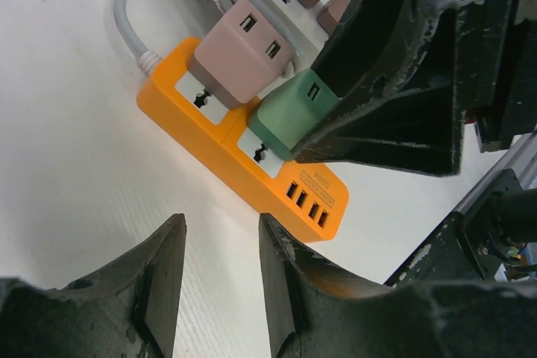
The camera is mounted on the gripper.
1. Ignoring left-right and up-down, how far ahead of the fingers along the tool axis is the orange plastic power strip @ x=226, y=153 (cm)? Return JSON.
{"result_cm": 5.2}
